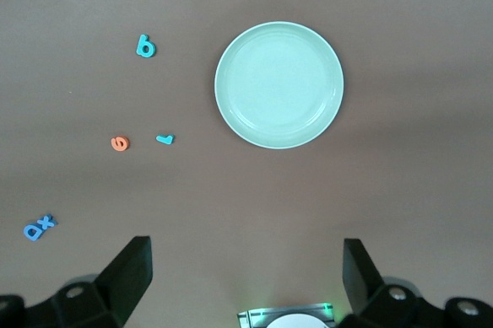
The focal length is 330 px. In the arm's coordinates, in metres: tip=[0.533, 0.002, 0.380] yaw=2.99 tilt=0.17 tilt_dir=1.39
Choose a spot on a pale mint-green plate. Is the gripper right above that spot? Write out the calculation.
Pale mint-green plate: pixel (279, 85)
Where the gripper would land: (263, 97)
Error right in the image ≈ 0.025 m
Error up in the image ≈ 0.020 m
Image right, in the arm's axes = (cos(yaw), sin(yaw)) = (cos(2.99), sin(2.99)) = (-0.989, 0.151)
Image up, in the arm's axes = (-sin(yaw), cos(yaw)) = (-0.151, -0.989)
Move = error right * image right + error up * image up = 0.025 * (-0.989, 0.151) + 0.020 * (-0.151, -0.989) = (-0.028, -0.016) m
New position = tip + move = (0.533, 0.002) + (-0.028, -0.016) = (0.505, -0.014) m
Length of the move = sqrt((-0.028)^2 + (-0.016)^2) = 0.032 m
Lined up (within 0.02 m)? 0.032 >= 0.02, so no
